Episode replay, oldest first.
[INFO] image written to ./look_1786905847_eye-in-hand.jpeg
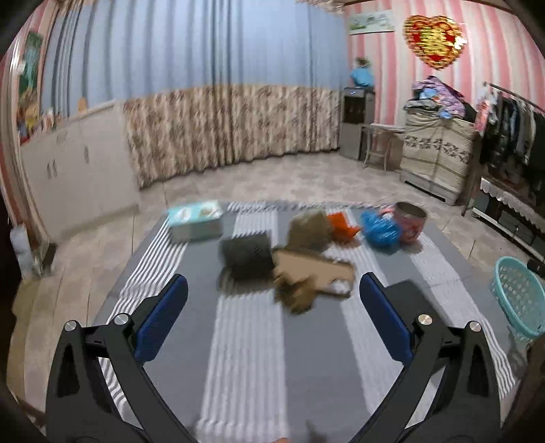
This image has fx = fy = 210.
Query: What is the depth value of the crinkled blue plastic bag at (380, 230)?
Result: 36.2 centimetres
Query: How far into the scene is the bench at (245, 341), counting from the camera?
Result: 22.5 centimetres
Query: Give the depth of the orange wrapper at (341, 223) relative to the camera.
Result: 38.7 centimetres
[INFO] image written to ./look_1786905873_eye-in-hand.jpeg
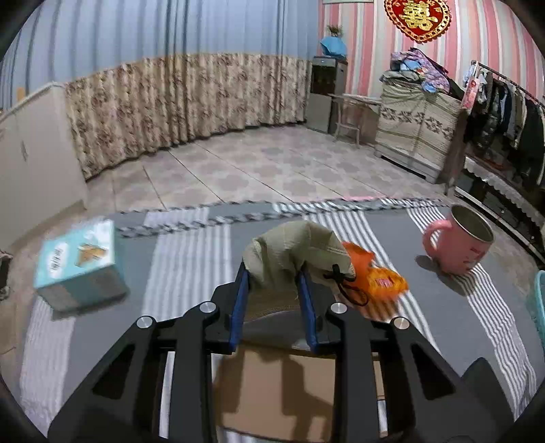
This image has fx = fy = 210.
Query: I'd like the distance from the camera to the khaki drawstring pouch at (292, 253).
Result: 10.0 centimetres
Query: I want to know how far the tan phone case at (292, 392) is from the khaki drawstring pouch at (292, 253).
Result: 10.5 centimetres
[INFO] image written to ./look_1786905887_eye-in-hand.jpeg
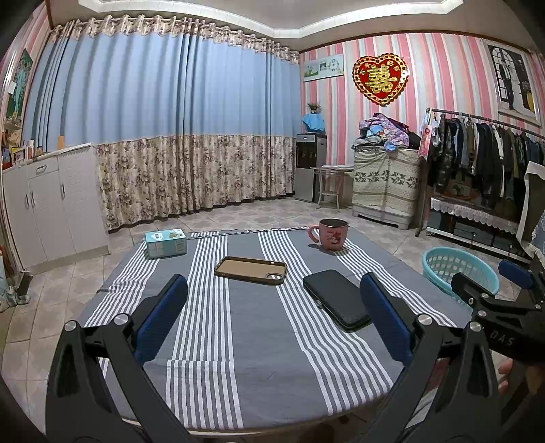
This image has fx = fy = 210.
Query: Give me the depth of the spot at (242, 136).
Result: 268.8 centimetres
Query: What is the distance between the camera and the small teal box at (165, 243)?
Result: 47.4 centimetres
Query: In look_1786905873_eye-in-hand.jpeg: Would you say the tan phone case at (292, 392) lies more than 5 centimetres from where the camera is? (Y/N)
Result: Y
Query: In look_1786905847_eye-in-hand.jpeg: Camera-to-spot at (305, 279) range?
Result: 26.3 centimetres
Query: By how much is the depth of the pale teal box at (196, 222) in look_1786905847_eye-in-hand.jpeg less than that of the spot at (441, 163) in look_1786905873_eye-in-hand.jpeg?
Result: 104.6 centimetres
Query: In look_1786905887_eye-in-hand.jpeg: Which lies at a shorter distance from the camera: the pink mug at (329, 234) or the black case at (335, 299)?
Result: the black case
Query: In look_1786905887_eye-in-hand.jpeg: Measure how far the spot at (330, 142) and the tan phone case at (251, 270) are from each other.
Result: 297.7 centimetres
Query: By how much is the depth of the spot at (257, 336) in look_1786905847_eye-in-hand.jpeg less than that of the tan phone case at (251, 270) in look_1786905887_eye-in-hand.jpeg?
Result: 21.1 centimetres
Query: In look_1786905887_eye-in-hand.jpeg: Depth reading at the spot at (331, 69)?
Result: 258.0 centimetres
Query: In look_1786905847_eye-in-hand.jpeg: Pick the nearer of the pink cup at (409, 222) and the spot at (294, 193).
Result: the pink cup at (409, 222)
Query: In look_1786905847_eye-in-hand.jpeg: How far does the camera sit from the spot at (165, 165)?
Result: 200.4 centimetres
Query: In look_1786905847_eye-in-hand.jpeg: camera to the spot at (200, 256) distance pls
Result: 36.2 centimetres
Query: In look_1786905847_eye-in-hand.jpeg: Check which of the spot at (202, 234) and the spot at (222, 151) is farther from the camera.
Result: the spot at (222, 151)
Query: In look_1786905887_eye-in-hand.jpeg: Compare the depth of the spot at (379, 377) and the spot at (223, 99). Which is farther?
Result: the spot at (223, 99)
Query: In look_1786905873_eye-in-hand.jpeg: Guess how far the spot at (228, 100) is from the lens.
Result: 202.3 centimetres
